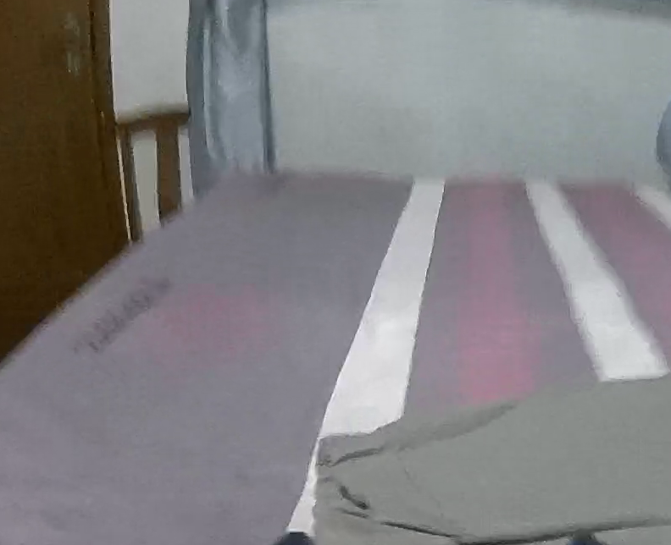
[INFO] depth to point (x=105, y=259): 179.8 centimetres
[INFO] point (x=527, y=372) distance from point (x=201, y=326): 30.6 centimetres
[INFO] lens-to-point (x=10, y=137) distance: 170.5 centimetres
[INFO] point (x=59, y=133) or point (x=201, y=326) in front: point (x=201, y=326)
